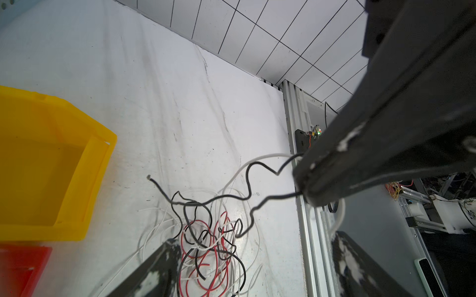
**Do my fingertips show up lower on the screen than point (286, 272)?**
no

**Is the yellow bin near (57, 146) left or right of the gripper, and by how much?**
22.9 centimeters to the left

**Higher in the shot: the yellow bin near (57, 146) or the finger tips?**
the yellow bin near (57, 146)

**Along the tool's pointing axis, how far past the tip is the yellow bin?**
12.0 centimeters

